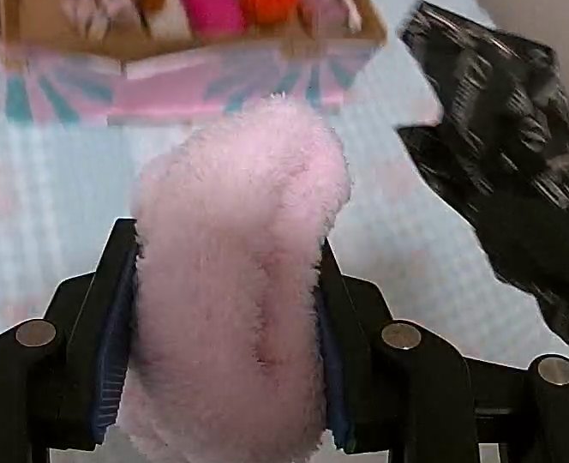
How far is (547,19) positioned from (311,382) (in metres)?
0.82

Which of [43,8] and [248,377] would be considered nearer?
[248,377]

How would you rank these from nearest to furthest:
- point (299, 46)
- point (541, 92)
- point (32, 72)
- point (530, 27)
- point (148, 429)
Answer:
point (148, 429), point (541, 92), point (32, 72), point (299, 46), point (530, 27)

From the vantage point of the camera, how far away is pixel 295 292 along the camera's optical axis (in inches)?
4.02

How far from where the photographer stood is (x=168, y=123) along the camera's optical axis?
0.41 meters

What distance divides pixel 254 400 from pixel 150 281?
0.100 feet

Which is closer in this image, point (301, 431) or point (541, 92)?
point (301, 431)

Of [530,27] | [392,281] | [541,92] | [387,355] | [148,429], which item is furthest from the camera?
[530,27]

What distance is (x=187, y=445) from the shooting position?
9.9 centimetres

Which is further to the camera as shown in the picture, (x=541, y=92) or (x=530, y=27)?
(x=530, y=27)

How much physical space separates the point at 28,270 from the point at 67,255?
2.9cm

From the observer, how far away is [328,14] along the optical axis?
1.529 feet

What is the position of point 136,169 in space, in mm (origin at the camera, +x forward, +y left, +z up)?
(381, 110, 45)

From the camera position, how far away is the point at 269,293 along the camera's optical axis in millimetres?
102

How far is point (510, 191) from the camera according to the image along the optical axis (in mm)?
165

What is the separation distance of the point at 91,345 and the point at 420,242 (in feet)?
1.34

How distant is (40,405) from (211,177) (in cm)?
5.4

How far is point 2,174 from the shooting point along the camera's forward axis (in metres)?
0.34

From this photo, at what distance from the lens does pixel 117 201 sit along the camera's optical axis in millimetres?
367

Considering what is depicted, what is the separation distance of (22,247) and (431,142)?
272 millimetres

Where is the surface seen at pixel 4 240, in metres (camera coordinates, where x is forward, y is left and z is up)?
(0.321, 0.186, -0.013)

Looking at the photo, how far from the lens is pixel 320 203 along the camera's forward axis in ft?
0.35

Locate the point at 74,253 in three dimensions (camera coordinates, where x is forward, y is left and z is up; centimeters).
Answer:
(34.0, 14.1, -1.9)
